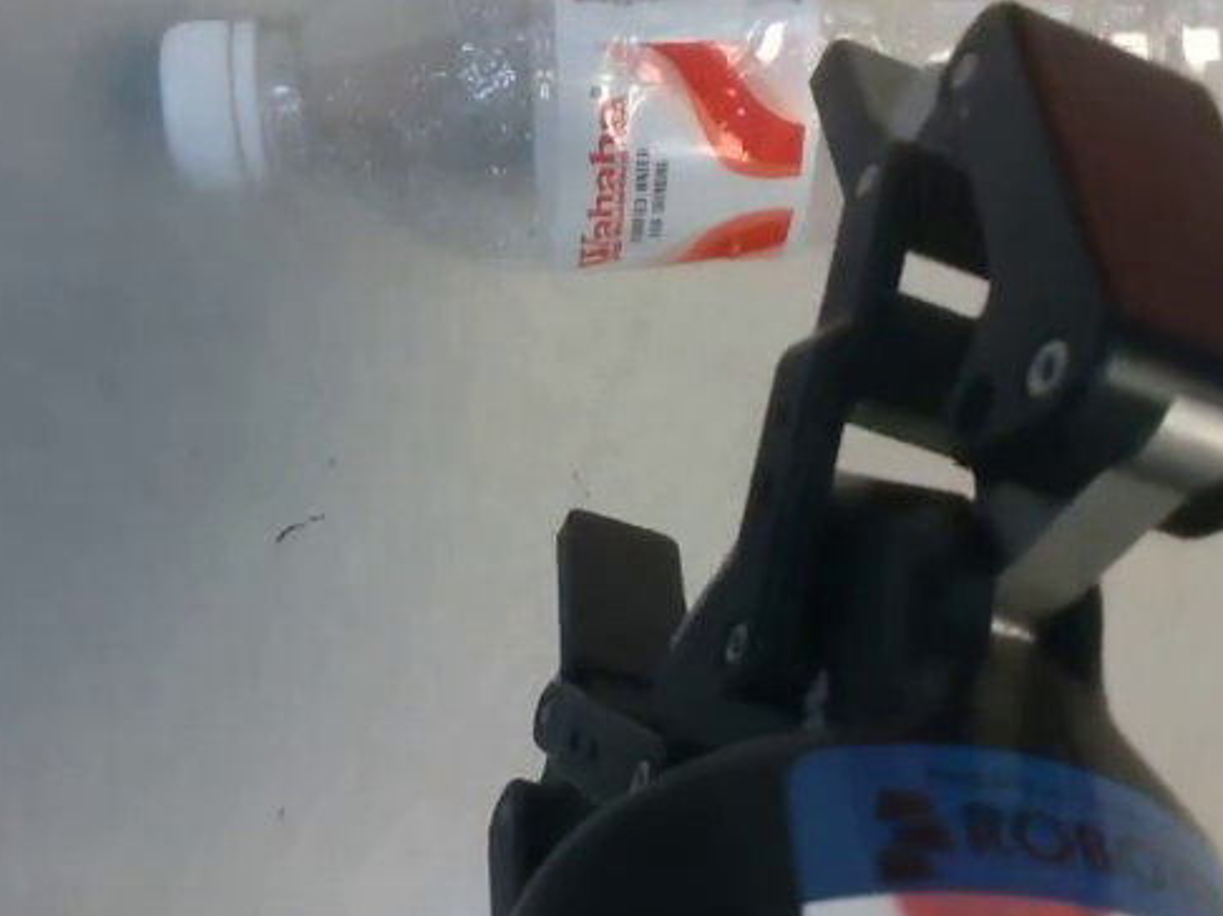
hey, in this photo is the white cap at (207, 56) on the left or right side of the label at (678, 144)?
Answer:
left
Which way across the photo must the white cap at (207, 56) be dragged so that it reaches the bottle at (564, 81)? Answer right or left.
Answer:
right
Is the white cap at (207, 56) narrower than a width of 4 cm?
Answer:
yes
